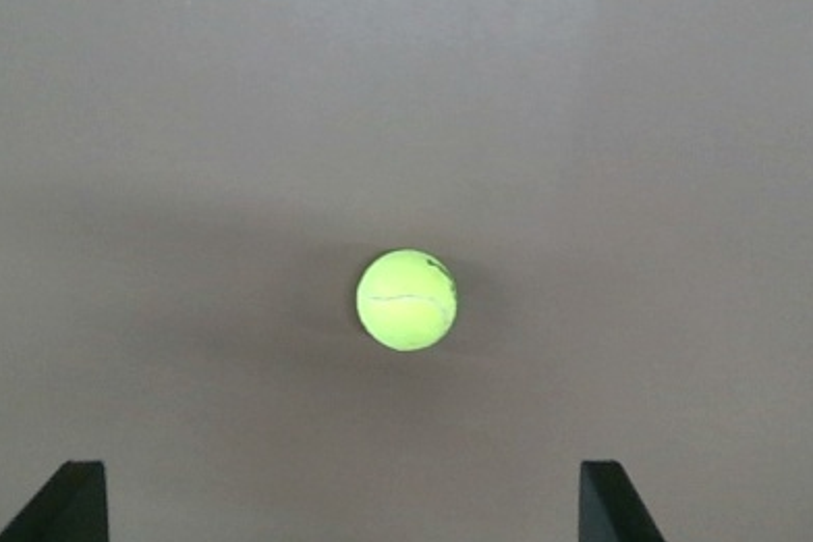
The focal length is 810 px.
Prompt: Along the tool's pointing axis, how far past the tip is the yellow-green tennis ball at column 405, row 289 (cm)? Just the number.
Response: 35.3

Prompt: The yellow-green tennis ball at column 405, row 289: left or right of the hand?
Response: right

